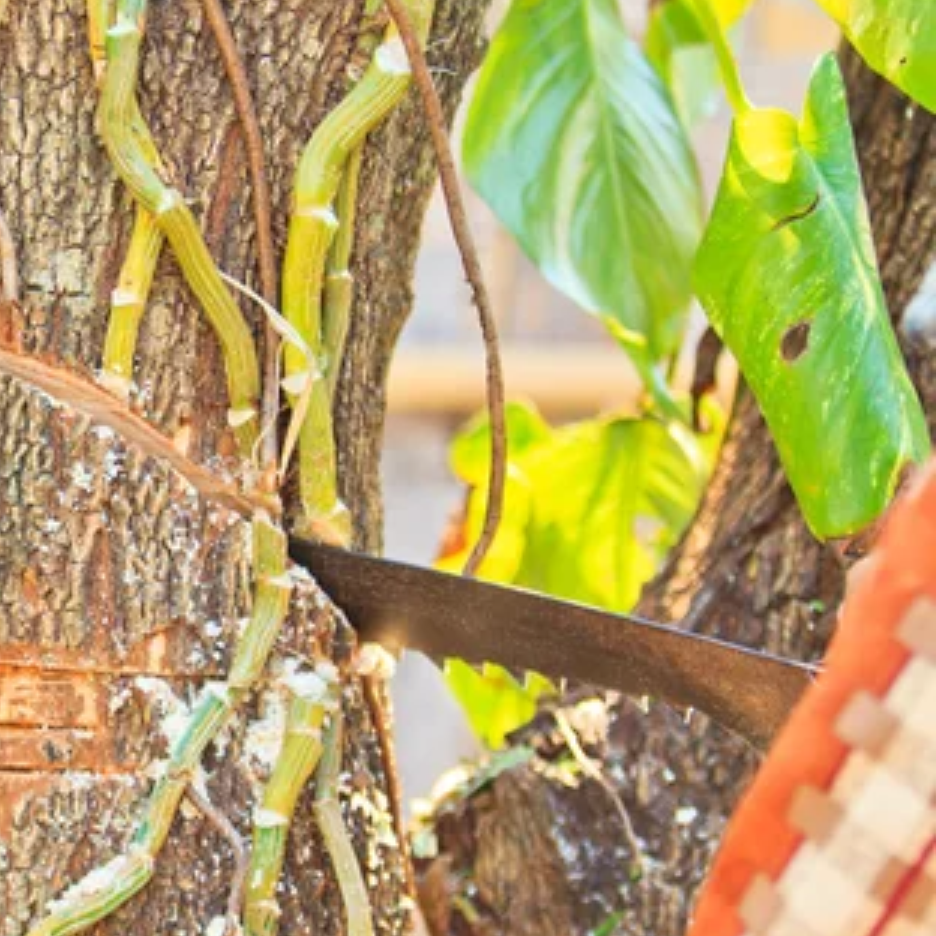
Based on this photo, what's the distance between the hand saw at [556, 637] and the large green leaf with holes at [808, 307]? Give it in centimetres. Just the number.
14.5
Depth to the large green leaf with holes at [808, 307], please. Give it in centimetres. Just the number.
109.4
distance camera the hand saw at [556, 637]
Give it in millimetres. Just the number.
1105
